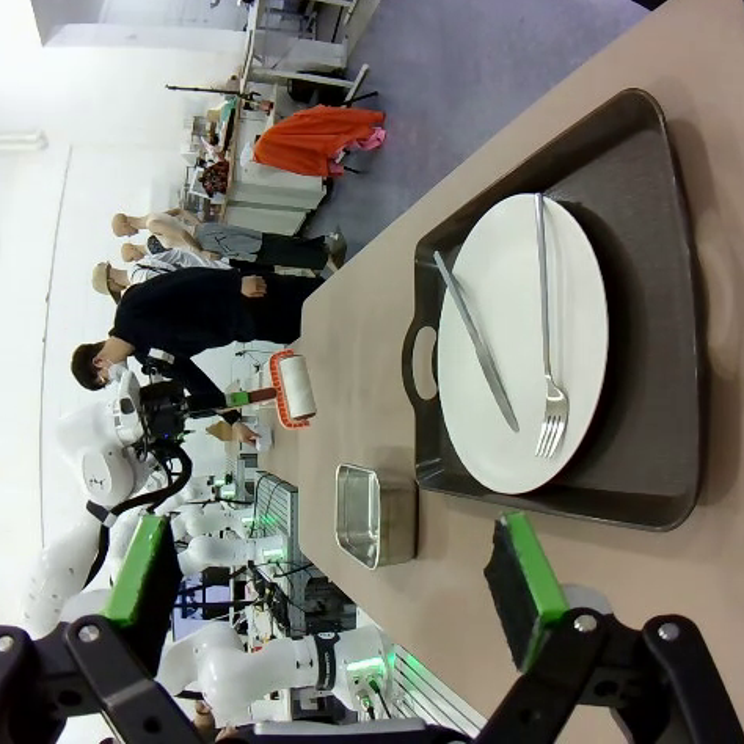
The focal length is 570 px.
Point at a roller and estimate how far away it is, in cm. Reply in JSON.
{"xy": [289, 374], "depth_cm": 95.2}
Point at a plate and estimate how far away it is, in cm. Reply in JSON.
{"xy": [495, 269], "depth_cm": 52.1}
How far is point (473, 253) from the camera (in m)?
0.548
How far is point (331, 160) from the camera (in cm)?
331.9
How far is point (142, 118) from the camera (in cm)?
411.4
